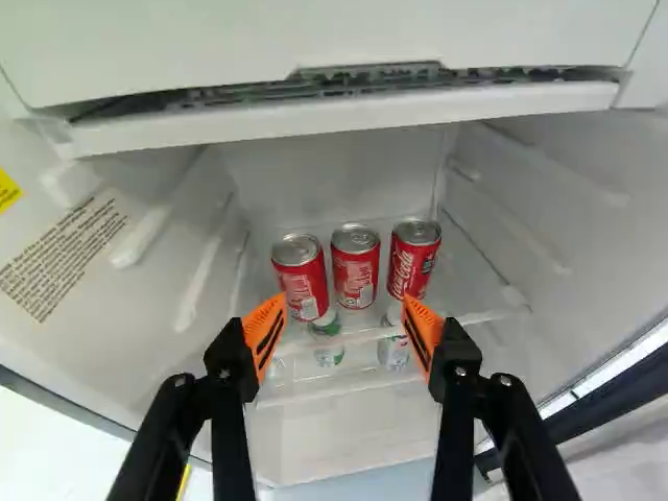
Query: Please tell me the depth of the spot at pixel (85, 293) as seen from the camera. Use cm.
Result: 14.5 centimetres
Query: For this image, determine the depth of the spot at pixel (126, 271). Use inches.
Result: 7.0 inches
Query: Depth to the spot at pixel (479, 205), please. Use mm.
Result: 385 millimetres
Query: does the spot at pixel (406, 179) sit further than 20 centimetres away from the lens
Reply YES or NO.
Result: YES
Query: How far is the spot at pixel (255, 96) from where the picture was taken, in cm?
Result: 14.0 centimetres
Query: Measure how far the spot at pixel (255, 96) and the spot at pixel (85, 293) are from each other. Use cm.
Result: 15.3 centimetres
